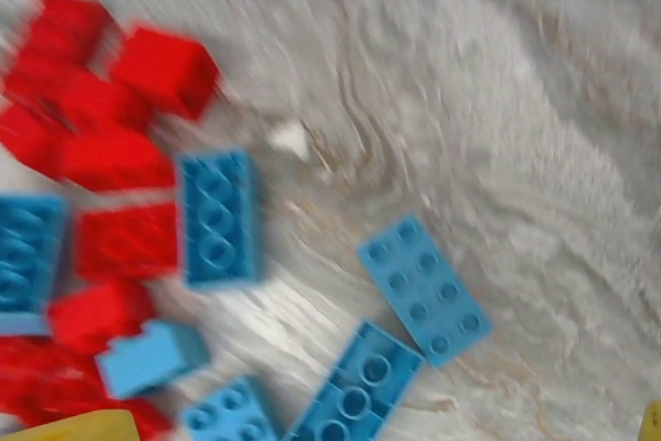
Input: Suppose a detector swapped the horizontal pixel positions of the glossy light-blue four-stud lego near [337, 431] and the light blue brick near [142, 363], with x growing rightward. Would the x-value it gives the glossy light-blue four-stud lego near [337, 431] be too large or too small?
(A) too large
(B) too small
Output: B
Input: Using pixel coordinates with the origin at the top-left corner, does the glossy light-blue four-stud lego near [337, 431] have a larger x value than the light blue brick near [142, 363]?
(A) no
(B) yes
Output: B
